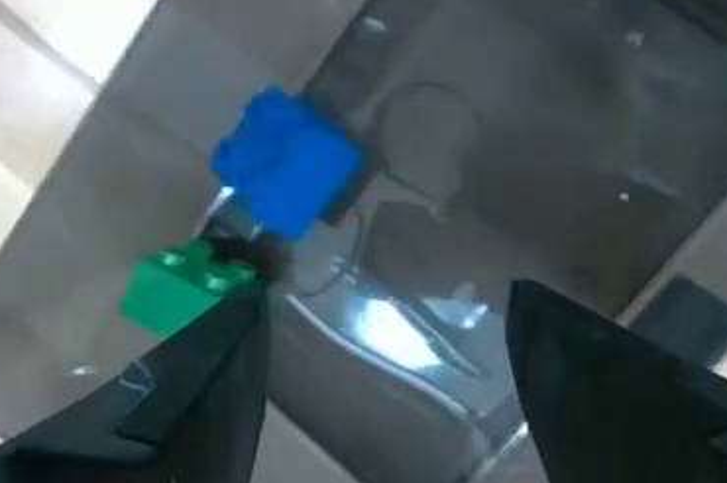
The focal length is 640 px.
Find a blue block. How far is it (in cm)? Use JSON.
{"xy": [287, 160], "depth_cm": 18.8}
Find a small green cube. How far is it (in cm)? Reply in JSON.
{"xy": [181, 281], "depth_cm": 18.6}
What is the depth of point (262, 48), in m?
0.21
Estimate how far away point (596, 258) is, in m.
0.19
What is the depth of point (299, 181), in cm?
18.8
